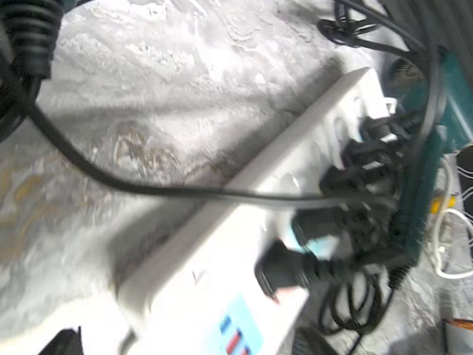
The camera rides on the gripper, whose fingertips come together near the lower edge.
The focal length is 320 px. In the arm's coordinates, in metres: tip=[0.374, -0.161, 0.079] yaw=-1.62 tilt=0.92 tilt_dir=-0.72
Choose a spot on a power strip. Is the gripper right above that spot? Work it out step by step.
Power strip: pixel (199, 293)
Going straight down, the gripper lands at: (97, 308)
Gap right in the image ≈ 0.036 m
Gap up in the image ≈ 0.007 m
Image right, in the arm's axes = (cos(yaw), sin(yaw)) = (cos(-1.62), sin(-1.62)) = (-0.049, -0.999)
Image up, in the arm's axes = (-sin(yaw), cos(yaw)) = (0.999, -0.049)
Move = gap right × image right + gap up × image up = 0.036 × (-0.049, -0.999) + 0.007 × (0.999, -0.049) = (0.005, -0.036) m
Goal = tip + move = (0.374, -0.161) + (0.005, -0.036) = (0.379, -0.197) m
Length of the move = √(0.005² + (-0.036)²) = 0.036 m
Lined up (within 0.02 m)? 0.036 ≥ 0.02, so no
